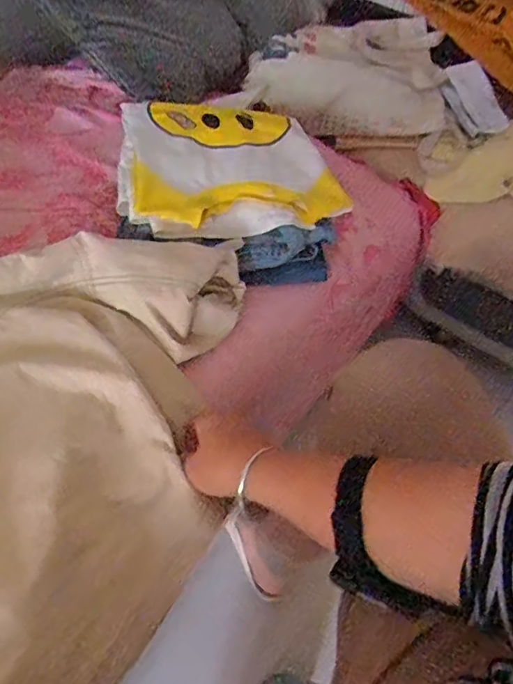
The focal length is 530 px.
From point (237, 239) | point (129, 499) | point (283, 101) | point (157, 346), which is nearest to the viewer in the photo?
point (129, 499)

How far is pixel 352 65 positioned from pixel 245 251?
48.3 cm

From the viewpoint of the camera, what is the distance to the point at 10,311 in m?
0.530

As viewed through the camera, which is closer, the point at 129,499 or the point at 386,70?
the point at 129,499

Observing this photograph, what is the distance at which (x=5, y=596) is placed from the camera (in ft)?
1.245

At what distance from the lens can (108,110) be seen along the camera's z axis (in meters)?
0.830

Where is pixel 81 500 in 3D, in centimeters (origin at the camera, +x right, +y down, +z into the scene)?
(-14.6, 13.3, 44.1)

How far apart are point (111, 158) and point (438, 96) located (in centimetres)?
54.2

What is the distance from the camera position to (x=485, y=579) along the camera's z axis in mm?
300

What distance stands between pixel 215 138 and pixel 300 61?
0.865ft

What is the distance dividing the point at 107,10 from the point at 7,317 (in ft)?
1.783

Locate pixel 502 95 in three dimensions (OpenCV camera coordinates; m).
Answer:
(0.415, -0.417, 0.890)

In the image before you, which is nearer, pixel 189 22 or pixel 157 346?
pixel 157 346

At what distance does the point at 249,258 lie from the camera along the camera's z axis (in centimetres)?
61.3

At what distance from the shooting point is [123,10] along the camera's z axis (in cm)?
80.0

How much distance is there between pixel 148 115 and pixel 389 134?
0.408 meters

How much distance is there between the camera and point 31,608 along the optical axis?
1.280ft

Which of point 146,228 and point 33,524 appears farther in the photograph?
point 146,228

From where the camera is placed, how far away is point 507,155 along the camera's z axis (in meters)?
0.833

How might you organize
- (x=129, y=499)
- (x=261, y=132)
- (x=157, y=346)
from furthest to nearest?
(x=261, y=132) → (x=157, y=346) → (x=129, y=499)

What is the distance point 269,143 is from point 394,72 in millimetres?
324

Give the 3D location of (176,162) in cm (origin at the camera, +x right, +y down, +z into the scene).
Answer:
(-9.4, -21.1, 61.8)

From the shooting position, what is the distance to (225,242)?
60.4cm
